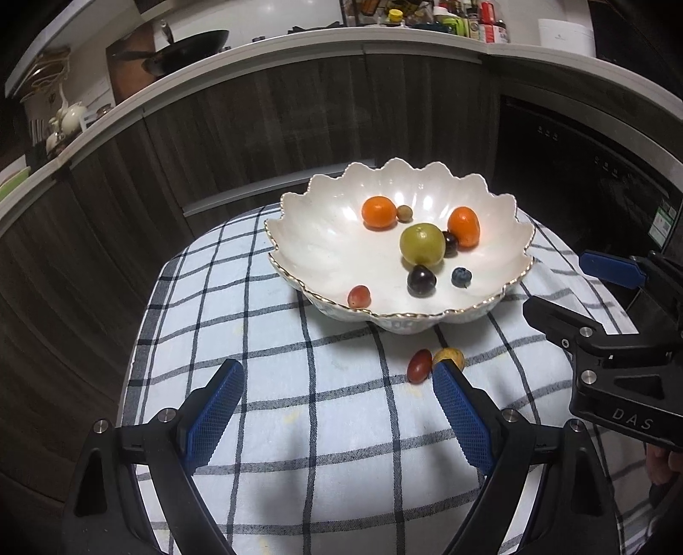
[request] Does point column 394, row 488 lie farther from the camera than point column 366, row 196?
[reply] no
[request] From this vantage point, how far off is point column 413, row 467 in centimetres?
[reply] 14.9
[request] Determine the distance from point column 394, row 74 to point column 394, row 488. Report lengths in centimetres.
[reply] 77.7
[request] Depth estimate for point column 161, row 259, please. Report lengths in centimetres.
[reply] 75.6
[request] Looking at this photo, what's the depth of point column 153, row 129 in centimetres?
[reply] 46.2
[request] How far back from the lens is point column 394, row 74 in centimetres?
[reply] 48.8
